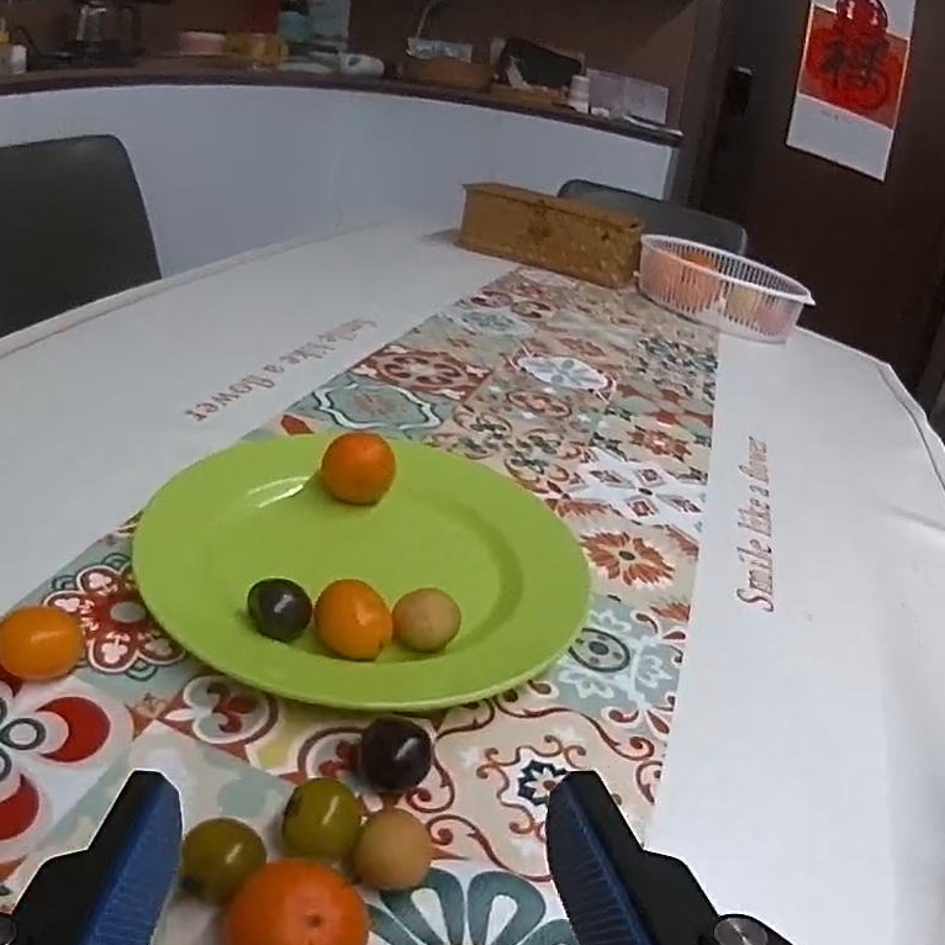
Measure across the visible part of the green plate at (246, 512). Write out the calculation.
Actual size ≈ 21.6 cm
Opposite edges: (133, 558), (588, 590)
Size in the image = √((588 − 133)² + (590 − 558)²) = 456 px
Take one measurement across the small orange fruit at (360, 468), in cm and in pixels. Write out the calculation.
Actual size ≈ 4.1 cm
Opposite edges: (320, 468), (395, 468)
Size in the image = 395 − 320 = 75 px
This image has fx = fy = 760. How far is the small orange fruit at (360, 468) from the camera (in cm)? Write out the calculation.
Distance = focal length × actual size ÷ size in the image = 760 × 4.1 ÷ 75 = 41.5 cm
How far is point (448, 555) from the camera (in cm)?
39.5
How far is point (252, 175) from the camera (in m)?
1.599
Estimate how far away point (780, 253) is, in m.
1.979
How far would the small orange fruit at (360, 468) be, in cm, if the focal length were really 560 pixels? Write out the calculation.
Distance = focal length × actual size ÷ size in the image = 560 × 4.1 ÷ 75 = 30.6 cm
